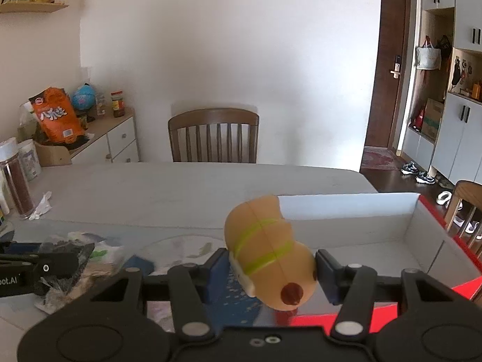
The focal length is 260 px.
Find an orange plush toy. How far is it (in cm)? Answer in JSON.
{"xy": [274, 267], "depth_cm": 12.8}
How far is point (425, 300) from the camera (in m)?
0.072
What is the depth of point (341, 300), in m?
0.098
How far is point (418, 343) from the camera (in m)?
0.046
